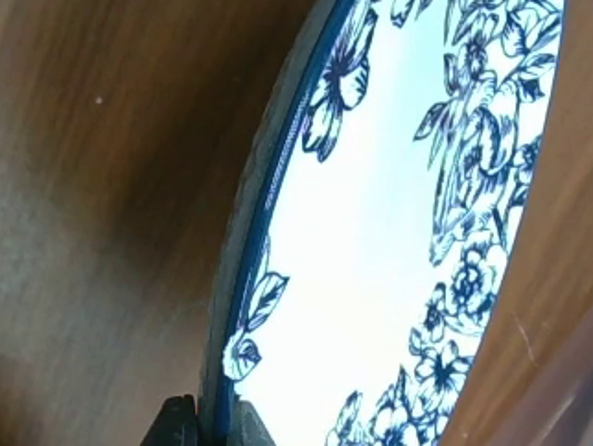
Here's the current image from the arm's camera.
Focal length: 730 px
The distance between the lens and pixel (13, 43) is 21.9 cm.
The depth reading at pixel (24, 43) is 22.1 cm.
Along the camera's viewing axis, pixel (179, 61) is 24.6 cm out.
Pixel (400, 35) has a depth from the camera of 18.0 cm.
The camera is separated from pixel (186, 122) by 25.4 cm.
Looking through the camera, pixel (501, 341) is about 36.7 cm away.
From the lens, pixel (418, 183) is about 22.8 cm away.
